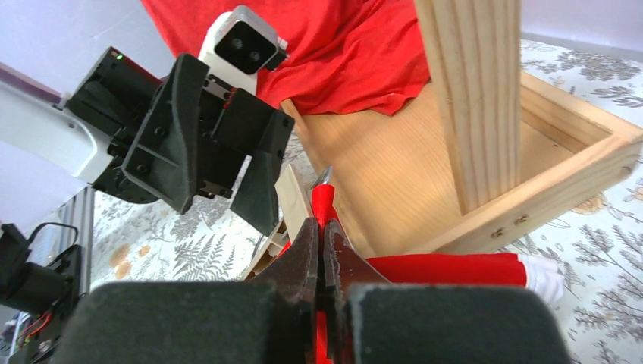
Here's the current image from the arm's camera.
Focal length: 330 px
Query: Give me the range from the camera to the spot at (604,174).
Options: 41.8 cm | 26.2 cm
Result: 26.2 cm
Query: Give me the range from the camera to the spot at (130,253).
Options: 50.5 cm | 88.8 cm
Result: 50.5 cm
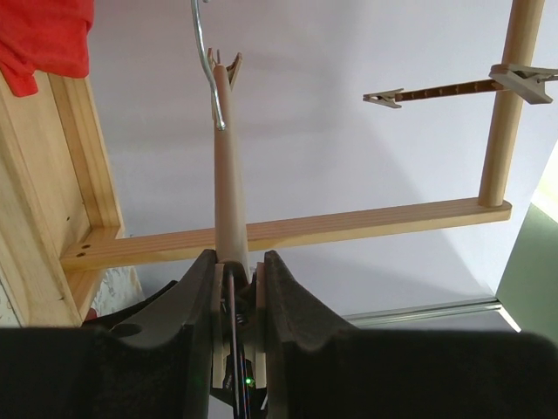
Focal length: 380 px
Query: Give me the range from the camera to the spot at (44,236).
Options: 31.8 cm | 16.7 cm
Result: 31.8 cm
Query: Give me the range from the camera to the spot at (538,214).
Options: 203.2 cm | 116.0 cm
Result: 116.0 cm
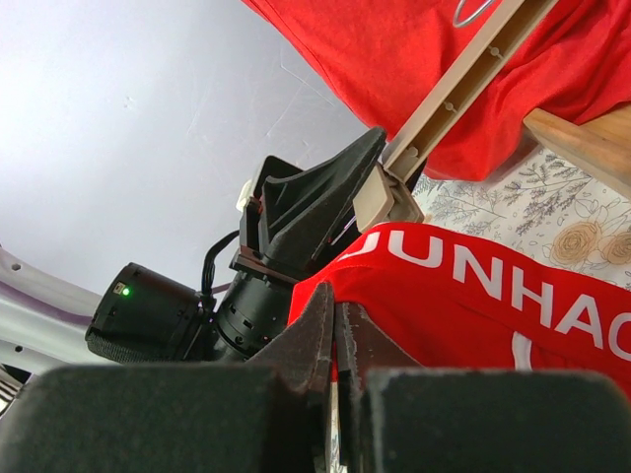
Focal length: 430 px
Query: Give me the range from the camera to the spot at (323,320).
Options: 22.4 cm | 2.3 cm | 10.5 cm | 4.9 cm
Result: 10.5 cm
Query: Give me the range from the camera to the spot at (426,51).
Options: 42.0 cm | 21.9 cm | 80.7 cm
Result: 42.0 cm
